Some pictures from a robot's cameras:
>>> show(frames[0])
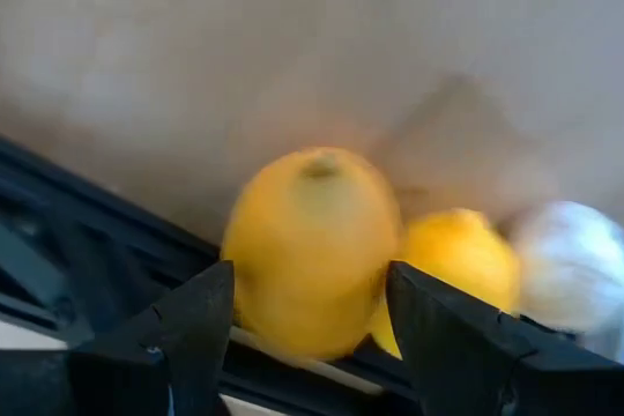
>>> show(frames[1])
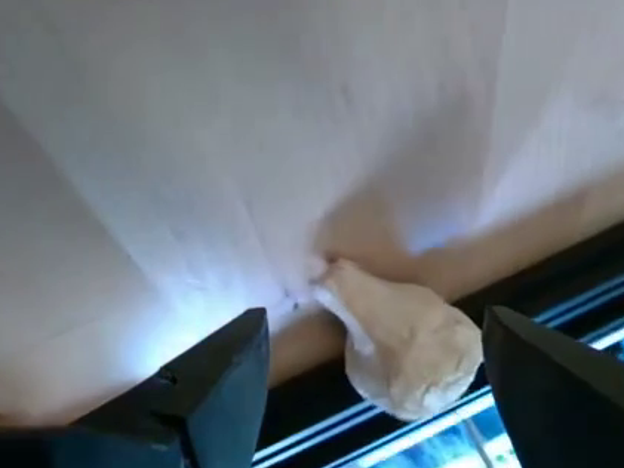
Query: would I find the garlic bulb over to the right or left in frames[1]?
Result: Right.
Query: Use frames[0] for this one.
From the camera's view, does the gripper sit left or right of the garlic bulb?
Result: Left.
